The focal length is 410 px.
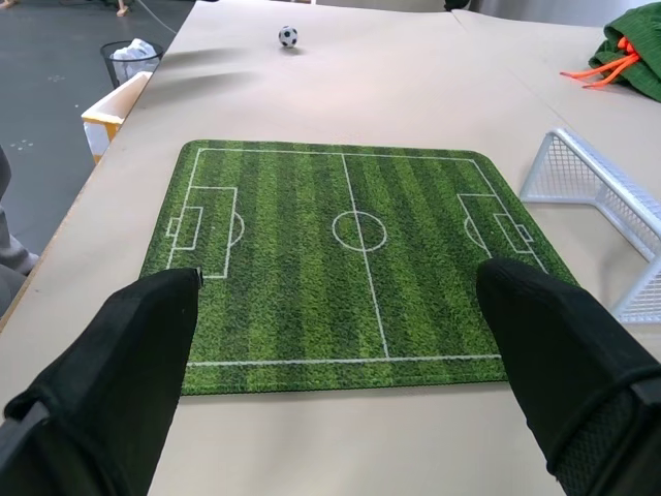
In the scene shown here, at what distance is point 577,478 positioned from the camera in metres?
0.067

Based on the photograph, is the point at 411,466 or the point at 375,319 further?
the point at 375,319

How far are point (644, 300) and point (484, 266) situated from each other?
0.169 meters

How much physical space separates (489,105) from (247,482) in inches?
16.12

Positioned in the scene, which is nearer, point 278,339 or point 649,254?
point 278,339

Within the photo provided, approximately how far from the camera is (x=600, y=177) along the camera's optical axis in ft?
0.718

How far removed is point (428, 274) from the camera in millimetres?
227

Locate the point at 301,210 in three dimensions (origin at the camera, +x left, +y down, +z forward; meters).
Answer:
(0.015, -0.023, 0.259)

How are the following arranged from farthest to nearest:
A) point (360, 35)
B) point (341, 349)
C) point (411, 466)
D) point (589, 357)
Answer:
point (360, 35), point (341, 349), point (411, 466), point (589, 357)

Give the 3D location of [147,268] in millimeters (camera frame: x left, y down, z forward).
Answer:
(93, 12, 212)

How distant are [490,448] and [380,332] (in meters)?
0.066

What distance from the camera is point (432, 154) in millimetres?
329

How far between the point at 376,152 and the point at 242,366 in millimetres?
209

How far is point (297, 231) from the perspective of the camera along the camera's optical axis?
9.59 inches

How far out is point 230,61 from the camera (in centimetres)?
44.9

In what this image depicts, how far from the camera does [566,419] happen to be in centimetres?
7.0

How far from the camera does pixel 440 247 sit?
24.5 centimetres

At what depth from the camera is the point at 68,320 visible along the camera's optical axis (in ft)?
0.613

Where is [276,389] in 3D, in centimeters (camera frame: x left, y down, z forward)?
(2.0, 5.9, 16.9)

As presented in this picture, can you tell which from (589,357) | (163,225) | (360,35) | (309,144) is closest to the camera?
(589,357)

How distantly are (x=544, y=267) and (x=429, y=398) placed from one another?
0.398ft

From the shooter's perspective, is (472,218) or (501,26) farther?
(501,26)

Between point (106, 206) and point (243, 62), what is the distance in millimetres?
272
